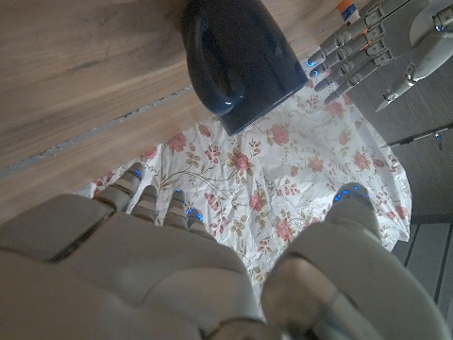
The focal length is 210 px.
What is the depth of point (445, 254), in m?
1.302
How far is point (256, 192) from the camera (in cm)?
65.8
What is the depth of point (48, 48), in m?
0.134
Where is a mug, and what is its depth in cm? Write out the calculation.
Location: (241, 52)
Edge pixels: (191, 81), (277, 24)
Apparent span = sqrt((277 - 191)**2 + (81 - 24)**2) = 103 px
Actual span ~ 7.7 cm
Depth = focal length * actual span / apparent span = 210 * 7.7 / 103 = 15.7 cm
